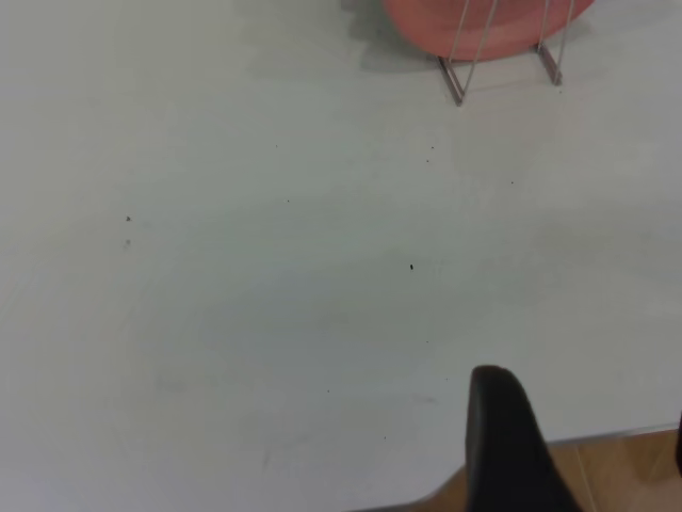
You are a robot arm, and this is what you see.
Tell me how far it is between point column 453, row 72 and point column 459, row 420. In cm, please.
~29.2 cm
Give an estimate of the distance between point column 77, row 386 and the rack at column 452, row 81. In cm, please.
~37.0 cm
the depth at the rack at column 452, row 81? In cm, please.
~54.4 cm
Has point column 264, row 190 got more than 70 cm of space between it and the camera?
No
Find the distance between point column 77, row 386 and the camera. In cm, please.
~44.0 cm
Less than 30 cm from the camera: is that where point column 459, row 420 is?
No
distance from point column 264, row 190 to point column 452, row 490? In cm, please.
~25.5 cm
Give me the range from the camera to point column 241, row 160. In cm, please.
~51.8 cm
